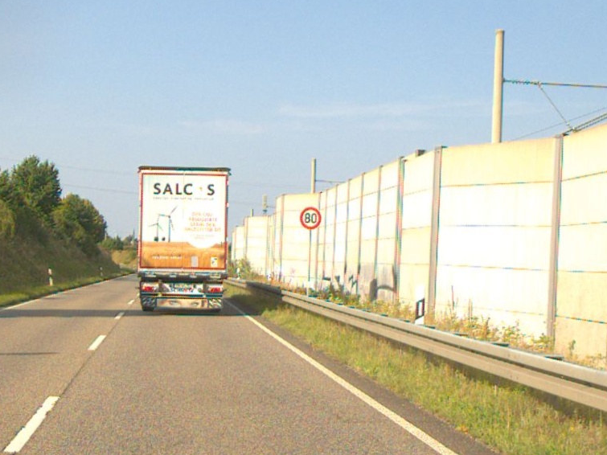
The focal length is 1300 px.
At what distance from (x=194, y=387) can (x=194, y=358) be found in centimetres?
485

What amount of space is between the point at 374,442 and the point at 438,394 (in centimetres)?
307

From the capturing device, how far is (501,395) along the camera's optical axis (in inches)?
522

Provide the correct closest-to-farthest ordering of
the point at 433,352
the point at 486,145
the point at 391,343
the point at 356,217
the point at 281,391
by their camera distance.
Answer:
the point at 281,391, the point at 433,352, the point at 391,343, the point at 486,145, the point at 356,217

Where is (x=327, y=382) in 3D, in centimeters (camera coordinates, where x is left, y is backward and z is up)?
(-31, -1675, -190)

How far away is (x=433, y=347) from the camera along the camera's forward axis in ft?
55.7

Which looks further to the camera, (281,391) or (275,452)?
(281,391)

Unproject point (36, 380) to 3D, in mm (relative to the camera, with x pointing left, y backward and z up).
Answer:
(3408, -16337, -1864)

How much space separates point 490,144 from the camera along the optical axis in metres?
33.6

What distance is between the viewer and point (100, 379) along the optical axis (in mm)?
16642

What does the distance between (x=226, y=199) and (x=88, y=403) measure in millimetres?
22112

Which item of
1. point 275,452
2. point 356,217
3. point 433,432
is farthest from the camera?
point 356,217

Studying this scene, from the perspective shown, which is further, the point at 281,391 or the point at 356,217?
the point at 356,217

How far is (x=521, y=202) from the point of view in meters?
32.4

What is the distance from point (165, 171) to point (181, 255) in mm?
2263

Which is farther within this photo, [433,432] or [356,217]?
[356,217]

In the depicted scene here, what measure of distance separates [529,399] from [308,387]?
3.72 metres

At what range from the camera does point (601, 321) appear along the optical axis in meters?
27.9

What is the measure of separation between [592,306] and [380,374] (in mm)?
12108

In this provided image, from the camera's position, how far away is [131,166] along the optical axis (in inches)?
1391

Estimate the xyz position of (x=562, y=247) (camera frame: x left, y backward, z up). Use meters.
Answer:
(-5.96, -30.66, -0.45)

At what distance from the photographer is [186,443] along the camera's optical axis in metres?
10.9

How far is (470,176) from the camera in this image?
34.2 m
